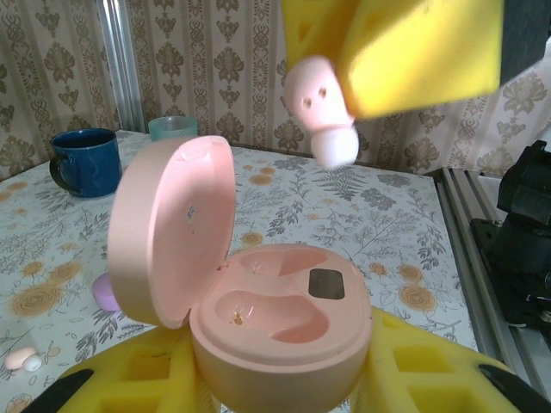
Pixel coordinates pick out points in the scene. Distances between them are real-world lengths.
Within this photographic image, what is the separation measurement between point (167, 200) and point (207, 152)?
0.073 feet

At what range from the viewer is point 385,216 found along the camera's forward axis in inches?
20.14

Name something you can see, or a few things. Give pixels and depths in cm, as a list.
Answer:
- lid [170,231]: 7.0 cm

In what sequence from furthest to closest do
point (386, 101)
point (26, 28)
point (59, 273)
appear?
point (26, 28), point (59, 273), point (386, 101)

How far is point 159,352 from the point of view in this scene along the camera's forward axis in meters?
0.067

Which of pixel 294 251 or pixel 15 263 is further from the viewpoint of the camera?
pixel 15 263

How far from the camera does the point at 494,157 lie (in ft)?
2.134

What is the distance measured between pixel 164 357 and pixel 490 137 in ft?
2.396

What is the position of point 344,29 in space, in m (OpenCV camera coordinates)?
(0.017, -0.045, 0.085)

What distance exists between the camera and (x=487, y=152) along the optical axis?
0.650 m

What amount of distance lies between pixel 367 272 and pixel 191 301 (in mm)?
352

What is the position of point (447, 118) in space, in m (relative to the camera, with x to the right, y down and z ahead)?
(0.324, -0.171, 0.640)

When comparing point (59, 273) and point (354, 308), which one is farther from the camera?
point (59, 273)

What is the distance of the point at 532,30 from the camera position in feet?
0.263

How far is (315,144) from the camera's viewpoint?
0.082 metres

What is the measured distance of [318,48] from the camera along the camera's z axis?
0.268 feet

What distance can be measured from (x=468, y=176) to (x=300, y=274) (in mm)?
681

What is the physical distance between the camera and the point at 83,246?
0.416 metres
